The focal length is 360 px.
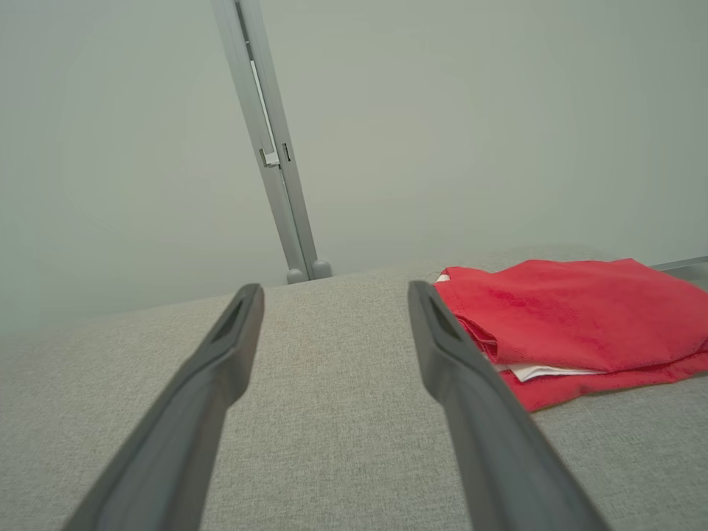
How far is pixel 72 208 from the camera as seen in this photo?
0.679m

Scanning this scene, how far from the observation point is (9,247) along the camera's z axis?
706 mm

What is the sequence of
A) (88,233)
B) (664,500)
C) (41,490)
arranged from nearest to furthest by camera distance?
(664,500) < (41,490) < (88,233)

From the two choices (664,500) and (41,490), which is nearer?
(664,500)

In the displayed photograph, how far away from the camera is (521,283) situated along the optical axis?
1.126ft

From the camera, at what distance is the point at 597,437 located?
0.240 m

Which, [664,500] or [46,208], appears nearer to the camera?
[664,500]

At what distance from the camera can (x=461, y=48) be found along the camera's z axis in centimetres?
62.2

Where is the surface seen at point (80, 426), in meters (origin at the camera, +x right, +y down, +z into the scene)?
(-0.239, 0.142, 0.292)

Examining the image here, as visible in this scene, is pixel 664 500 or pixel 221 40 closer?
pixel 664 500

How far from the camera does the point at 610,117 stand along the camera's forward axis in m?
0.695

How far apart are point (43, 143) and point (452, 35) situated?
2.511 ft

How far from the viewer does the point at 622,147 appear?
72.4cm

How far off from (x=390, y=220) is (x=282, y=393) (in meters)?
0.522

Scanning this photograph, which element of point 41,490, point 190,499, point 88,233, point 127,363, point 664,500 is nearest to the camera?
point 190,499

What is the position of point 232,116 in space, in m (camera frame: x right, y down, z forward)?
(-0.217, -0.268, 0.629)

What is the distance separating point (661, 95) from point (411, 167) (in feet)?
1.529

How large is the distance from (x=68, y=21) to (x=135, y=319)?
513 mm

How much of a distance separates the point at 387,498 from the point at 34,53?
827 millimetres

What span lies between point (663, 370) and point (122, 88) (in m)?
0.802

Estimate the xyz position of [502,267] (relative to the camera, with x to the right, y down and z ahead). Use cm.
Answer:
(17.1, 0.2, 43.4)

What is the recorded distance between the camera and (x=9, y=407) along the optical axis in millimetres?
328

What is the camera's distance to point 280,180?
698 millimetres
